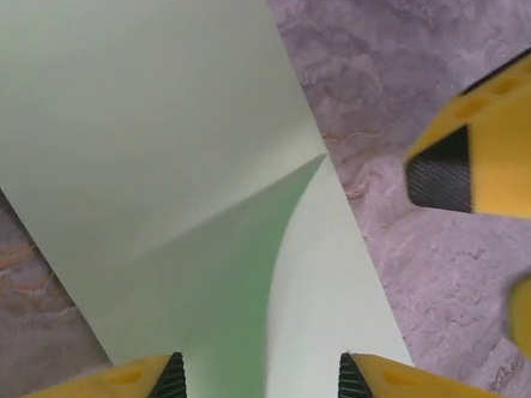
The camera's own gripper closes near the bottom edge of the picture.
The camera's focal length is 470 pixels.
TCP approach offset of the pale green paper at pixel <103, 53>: 0.049 metres
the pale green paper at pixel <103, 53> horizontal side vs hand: left
